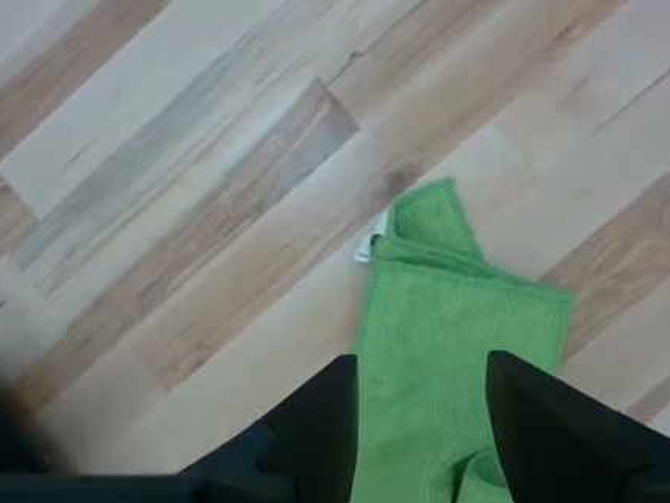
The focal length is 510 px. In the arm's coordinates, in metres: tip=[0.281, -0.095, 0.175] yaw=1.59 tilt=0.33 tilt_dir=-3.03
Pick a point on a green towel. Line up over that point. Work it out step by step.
Green towel: at (453, 311)
Spot straight below the gripper: (401, 316)
Gap right in the picture ~ 0.028 m
Gap up in the picture ~ 0.003 m
Picture right, in the arm's axes = (cos(yaw), sin(yaw)) = (cos(1.59), sin(1.59)) = (-0.019, 1.000)
Picture up, in the arm's axes = (-sin(yaw), cos(yaw)) = (-1.000, -0.019)
Move = gap right * picture right + gap up * picture up = 0.028 * (-0.019, 1.000) + 0.003 * (-1.000, -0.019) = (-0.004, 0.028) m
Target = tip + move = (0.281, -0.095) + (-0.004, 0.028) = (0.277, -0.067) m
Length of the move = sqrt((-0.004)**2 + 0.028**2) = 0.028 m
Lined up before moving (within 0.02 m)? 0.028 >= 0.02, so no
